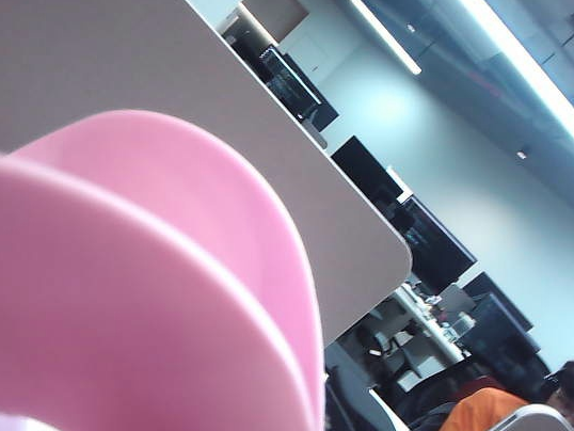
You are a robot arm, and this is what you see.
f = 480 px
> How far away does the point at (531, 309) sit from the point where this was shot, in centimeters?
Approximately 485.7 cm.
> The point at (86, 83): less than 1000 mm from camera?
yes
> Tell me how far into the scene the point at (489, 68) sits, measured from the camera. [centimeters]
Roughly 500.2 cm from the viewpoint.
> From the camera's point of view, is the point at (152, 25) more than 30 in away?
no
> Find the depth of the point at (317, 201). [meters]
The depth is 0.509 m.
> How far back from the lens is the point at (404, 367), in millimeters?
It's about 2993 mm away.
